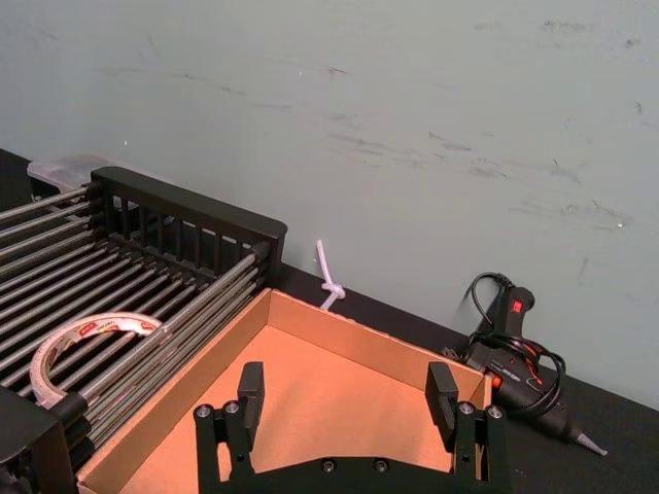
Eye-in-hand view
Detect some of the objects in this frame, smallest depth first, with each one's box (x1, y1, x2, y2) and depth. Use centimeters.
1. white tape roll: [30, 312, 161, 409]; 25.4 cm
2. orange cardboard box: [78, 289, 491, 494]; 33.1 cm
3. black metal dish rack: [0, 167, 287, 494]; 42.6 cm
4. clear plastic container: [28, 154, 172, 192]; 47.3 cm

